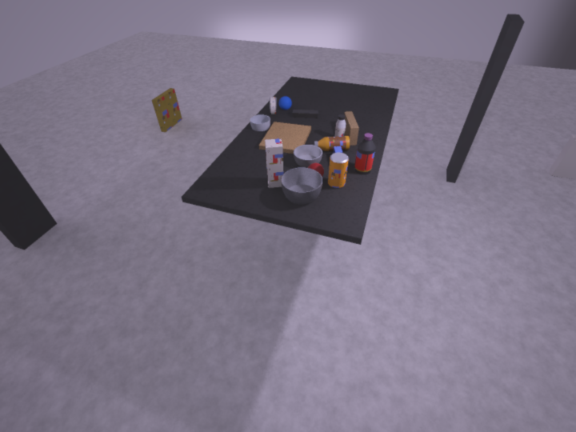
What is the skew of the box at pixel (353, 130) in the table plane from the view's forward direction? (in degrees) 2°.
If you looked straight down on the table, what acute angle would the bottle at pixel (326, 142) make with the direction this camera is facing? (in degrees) 87°.
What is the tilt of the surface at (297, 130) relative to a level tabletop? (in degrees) 0°.
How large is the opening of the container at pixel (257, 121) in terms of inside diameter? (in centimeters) 9 centimeters.
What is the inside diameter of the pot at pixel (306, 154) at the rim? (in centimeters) 11 centimeters.
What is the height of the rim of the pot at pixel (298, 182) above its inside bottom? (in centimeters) 7 centimeters.
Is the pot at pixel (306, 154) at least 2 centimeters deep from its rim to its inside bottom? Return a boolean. True
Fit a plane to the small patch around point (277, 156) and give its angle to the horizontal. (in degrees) 90°.
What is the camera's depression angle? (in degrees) 43°.
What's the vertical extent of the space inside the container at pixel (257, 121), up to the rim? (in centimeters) 4 centimeters.
